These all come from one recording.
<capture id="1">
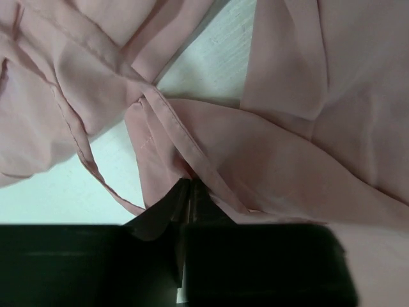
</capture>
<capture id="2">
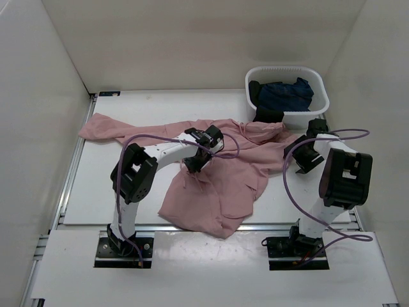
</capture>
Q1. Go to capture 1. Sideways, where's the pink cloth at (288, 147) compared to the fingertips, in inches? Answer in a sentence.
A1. The left/right gap between the gripper fingers and the pink cloth at (288, 147) measures 2.1 inches right.

